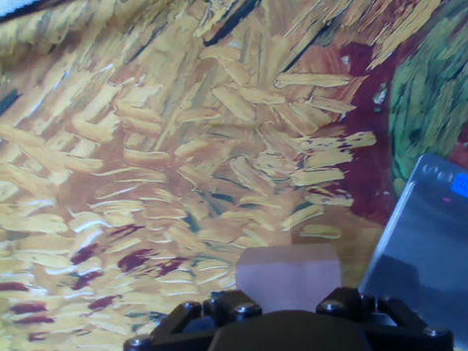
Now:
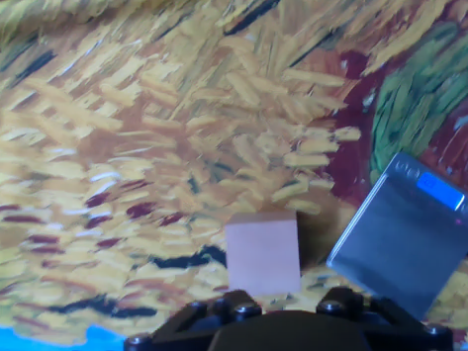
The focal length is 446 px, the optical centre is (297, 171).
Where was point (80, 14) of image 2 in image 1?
[40, 43]
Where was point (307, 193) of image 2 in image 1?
[322, 215]
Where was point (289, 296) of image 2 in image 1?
hidden
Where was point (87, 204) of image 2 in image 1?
[73, 260]
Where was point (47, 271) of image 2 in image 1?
[36, 345]
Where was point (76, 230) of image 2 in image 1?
[64, 293]
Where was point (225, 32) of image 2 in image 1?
[205, 42]
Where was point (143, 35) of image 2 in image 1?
[115, 58]
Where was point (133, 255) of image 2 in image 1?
[131, 314]
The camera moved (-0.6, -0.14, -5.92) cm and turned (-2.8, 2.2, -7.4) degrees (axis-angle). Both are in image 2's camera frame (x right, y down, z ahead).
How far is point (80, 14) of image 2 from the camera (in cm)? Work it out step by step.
Match in image 1: (40, 43)
Lens distortion: small
Corrected for the turn = (40, 43) rotated by (2.8, -2.2, 7.4) degrees = (33, -19)
Parallax in x = 33 - 80 = -47 px
Pixels from centre = 33 - 297 = -264 px
Depth = (focal length * move right - pixels from centre * move ahead) / parallax = (446 * (-0.6) - (-264) * (-5.92)) / (-47) = (-267.6 - 1562.88) / (-47) = -1830.48 / (-47) = 38.9 cm
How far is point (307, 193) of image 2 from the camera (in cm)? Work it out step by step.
Match in image 1: (322, 215)
Lens distortion: small
Corrected for the turn = (322, 215) rotated by (2.8, -2.2, 7.4) degrees = (300, 195)
Parallax in x = 300 - 307 = -7 px, too small to triangulate
Depth by eye: about 41.3 cm
